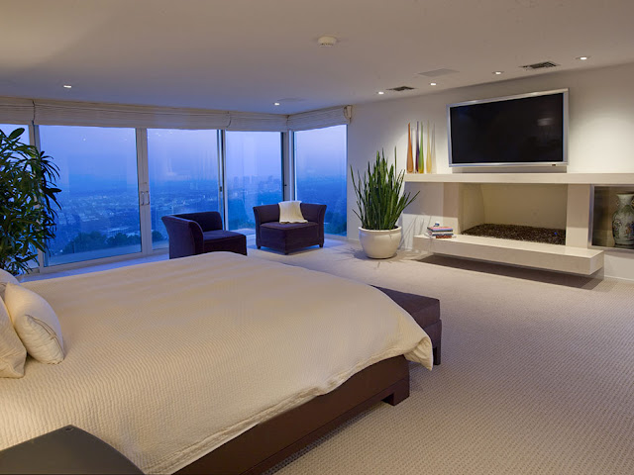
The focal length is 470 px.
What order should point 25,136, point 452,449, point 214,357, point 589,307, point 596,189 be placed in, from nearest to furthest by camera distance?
point 214,357 < point 452,449 < point 589,307 < point 596,189 < point 25,136

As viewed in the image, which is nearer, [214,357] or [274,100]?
[214,357]

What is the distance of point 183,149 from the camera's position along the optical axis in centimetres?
746

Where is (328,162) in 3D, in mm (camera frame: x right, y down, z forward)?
(200, -1310, 8156)

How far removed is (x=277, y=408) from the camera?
188cm

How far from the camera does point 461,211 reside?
617 centimetres

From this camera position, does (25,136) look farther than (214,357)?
Yes

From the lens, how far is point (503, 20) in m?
3.12

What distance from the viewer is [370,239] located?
20.4 ft

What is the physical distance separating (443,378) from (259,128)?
20.7 ft

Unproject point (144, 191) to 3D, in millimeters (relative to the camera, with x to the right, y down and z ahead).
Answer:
(-2597, -692, 6996)

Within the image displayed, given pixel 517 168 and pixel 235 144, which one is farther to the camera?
pixel 235 144

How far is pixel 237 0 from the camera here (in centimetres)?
268

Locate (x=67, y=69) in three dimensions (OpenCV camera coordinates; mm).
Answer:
(-2314, -1559, 4324)

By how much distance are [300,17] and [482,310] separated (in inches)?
111

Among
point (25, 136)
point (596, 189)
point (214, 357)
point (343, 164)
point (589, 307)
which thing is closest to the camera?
point (214, 357)

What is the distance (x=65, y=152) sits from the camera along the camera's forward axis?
20.6ft

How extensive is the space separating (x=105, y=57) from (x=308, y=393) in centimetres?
340

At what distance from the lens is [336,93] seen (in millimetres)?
6133

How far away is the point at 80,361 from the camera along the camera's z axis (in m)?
1.69

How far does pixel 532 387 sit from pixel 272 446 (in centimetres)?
165

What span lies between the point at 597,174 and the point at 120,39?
4.51 metres

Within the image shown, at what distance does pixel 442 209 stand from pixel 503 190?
811 mm
